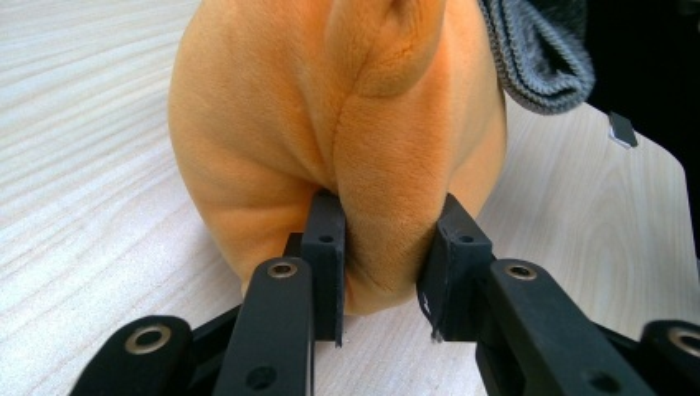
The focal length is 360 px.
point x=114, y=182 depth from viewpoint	16 centimetres
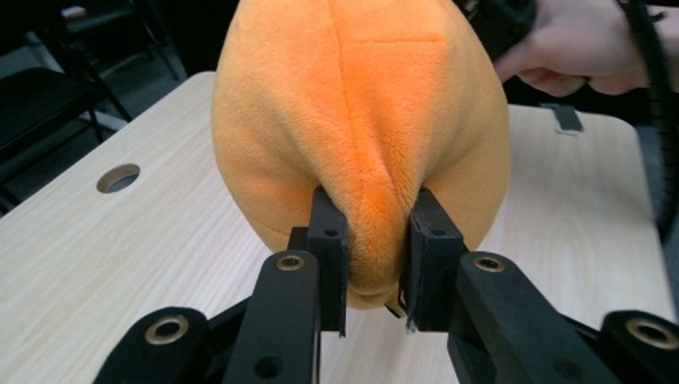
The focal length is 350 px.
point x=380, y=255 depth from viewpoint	9 centimetres
